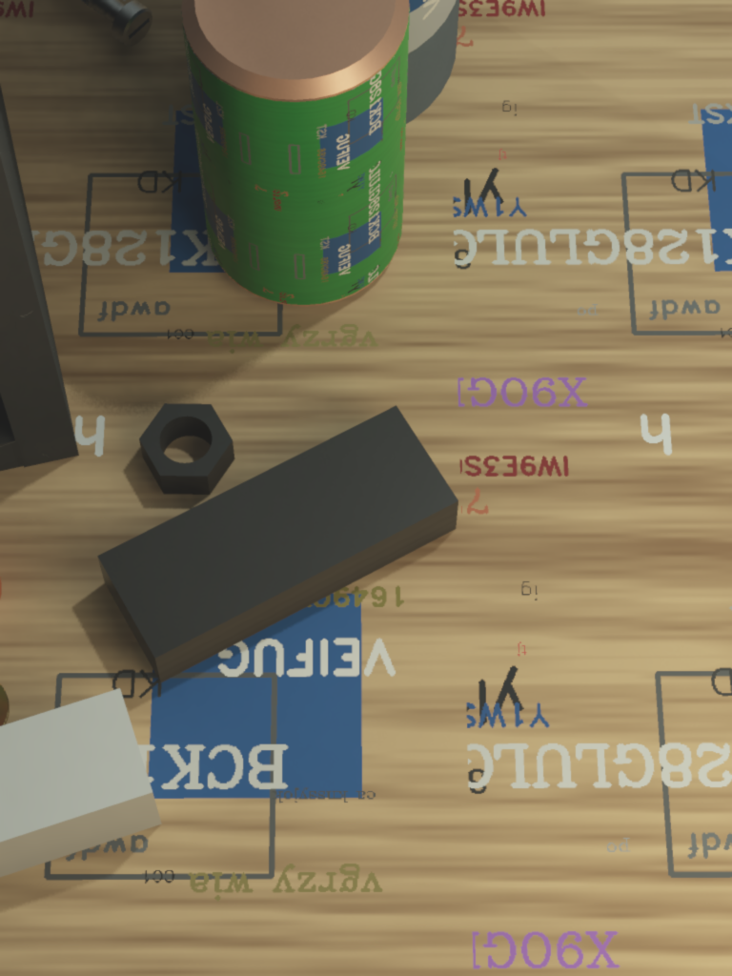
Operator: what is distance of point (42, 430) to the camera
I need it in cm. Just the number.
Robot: 66.6
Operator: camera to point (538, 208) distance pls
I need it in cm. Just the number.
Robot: 72.8
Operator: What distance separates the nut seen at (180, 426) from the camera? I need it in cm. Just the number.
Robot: 68.3
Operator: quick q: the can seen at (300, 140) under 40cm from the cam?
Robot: No
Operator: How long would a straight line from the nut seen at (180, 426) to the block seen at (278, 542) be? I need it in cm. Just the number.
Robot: 5.9
